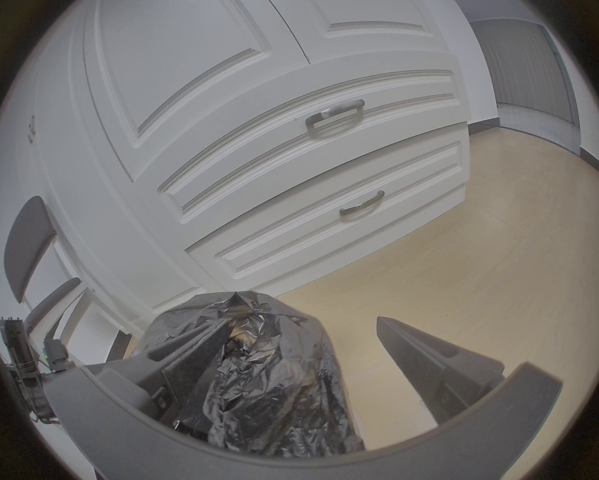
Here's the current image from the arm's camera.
- point 158,244 depth estimate: 0.305 m
- point 330,107 depth estimate: 0.218 m
- point 352,160 depth estimate: 0.276 m
- point 302,248 depth estimate: 0.369 m
- point 303,168 depth estimate: 0.270 m
